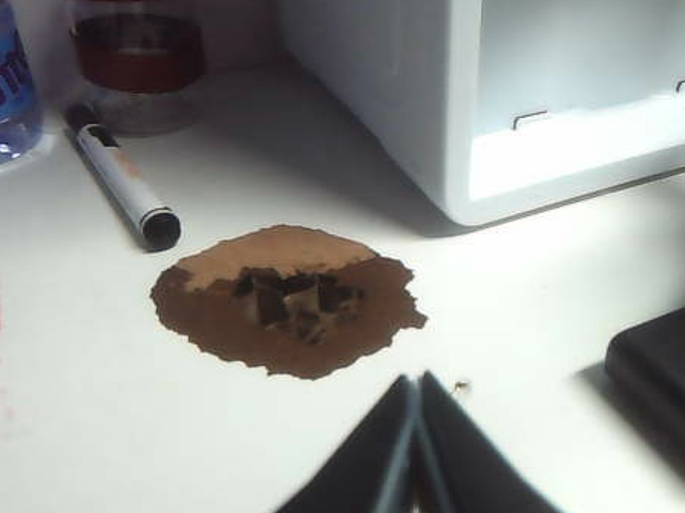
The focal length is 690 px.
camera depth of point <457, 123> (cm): 26.0
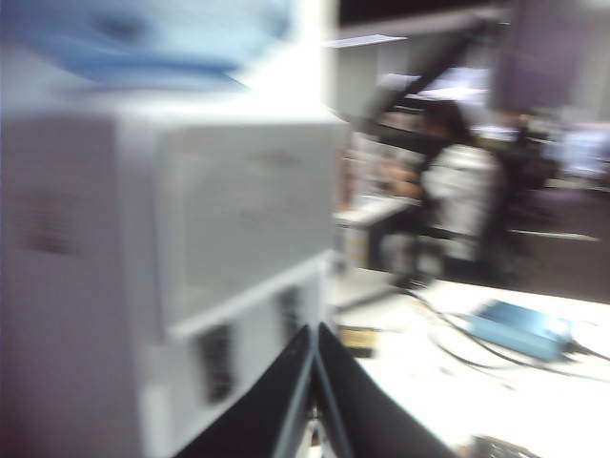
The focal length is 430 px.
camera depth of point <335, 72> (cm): 352.9
